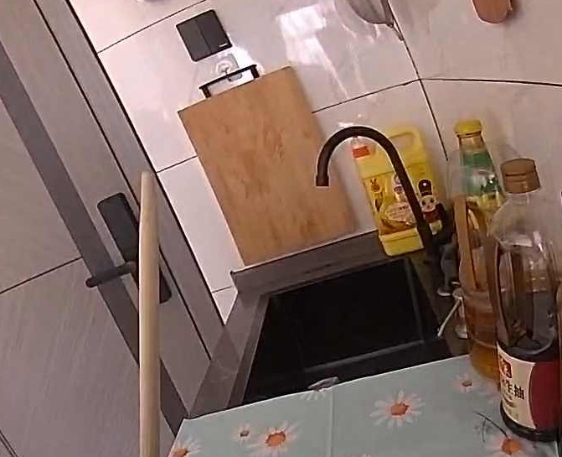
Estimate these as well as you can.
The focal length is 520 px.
1. Point (x=239, y=267): how much farther than point (x=267, y=449)? A rough figure will do.
58 cm
2. Can you tell me whether point (x=245, y=312) or point (x=534, y=453) is closer to the camera?
point (x=534, y=453)
3. How far back from the lens is point (x=85, y=47)? A rough figure will do.
104 cm
4. Which of point (x=240, y=431) or point (x=502, y=27) is the shorter distance from the camera?
point (x=502, y=27)
